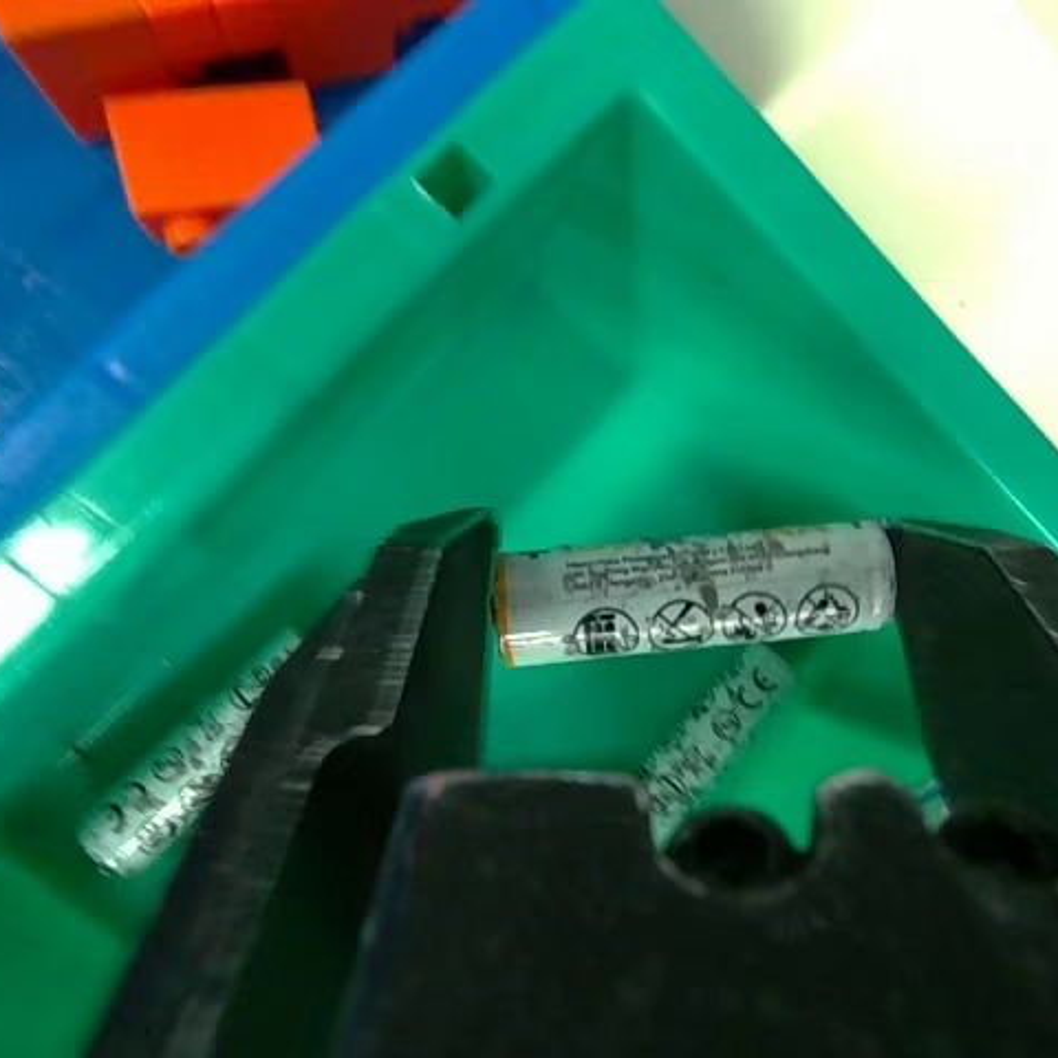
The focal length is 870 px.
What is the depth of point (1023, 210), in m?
0.203
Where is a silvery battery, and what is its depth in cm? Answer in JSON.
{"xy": [693, 591], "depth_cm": 11.1}
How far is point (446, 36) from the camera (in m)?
0.100
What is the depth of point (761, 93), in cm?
18.7
